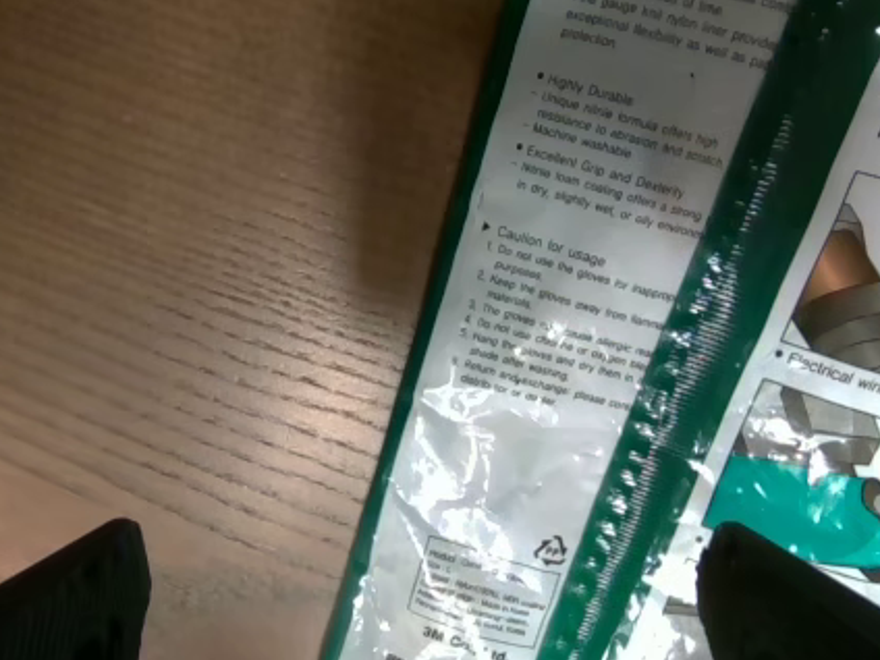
What is the forward (approach-axis) distance from the jaw tips to the package located at (756, 260) in meters? -> 0.064 m
Which way to the package located at (756, 260) from the tool tip, left or right? -> Right
Up or down in the image to point at the package located at (756, 260)? -> Up
